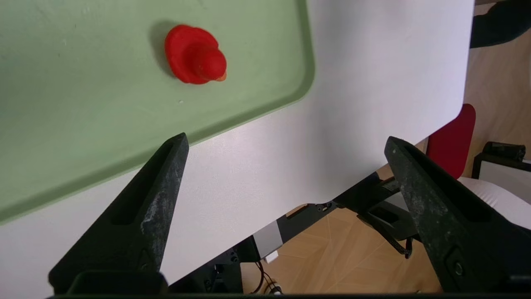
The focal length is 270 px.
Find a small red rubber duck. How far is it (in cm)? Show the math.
Location: (194, 55)
Opposite edges: (165, 54), (222, 54)
Apparent size = 222 - 165 = 57 px
Actual size ≈ 4.5 cm
Distance = focal length * actual size / apparent size = 270 * 4.5 / 57 = 21.3 cm
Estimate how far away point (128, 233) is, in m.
0.07
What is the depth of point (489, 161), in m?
2.31
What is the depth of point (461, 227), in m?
0.07
